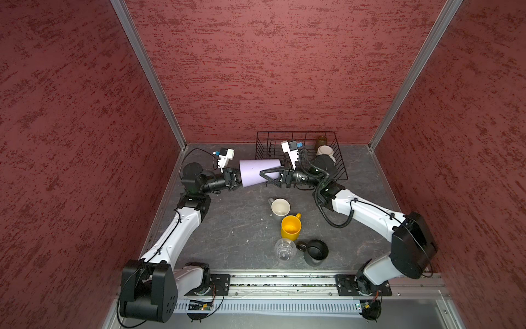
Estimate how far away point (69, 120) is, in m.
0.56
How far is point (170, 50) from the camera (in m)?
0.85
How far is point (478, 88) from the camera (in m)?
0.65
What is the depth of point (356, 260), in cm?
81.9
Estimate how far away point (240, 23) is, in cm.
76.4
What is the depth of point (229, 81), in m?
0.95
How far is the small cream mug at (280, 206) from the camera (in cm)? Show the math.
Edge pixels: (270, 206), (290, 206)
Actual size ≈ 9.1 cm
Size in the image = 290 − 270 = 20 px
Focal length ≈ 200 px
Depth = focal length × actual size ÷ size in the image = 200 × 9.1 ÷ 20 = 91.0 cm
